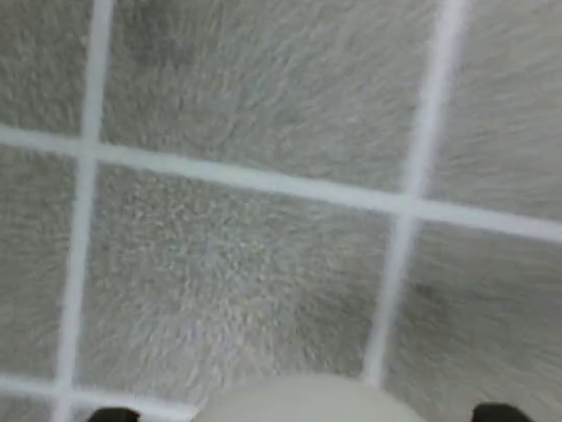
i need the depth for the surface at 386,13 Answer: Roughly 5 in from the viewpoint.
Estimate the distance from the camera to the surface at 487,265. Answer: It's roughly 6 in from the lens.
The surface at 243,106 is how far from the camera? Answer: Roughly 6 in.
Estimate the camera's range to the surface at 340,20. Answer: It's roughly 6 in from the lens.
How far away from the viewer does the surface at 340,75 sit? Answer: It's about 6 in away.
Now find how far the surface at 386,13 is from the surface at 263,350. Answer: Roughly 2 in.
How far does the surface at 192,43 lie from the point of view of this shot? Answer: The surface at 192,43 sits about 6 in away.
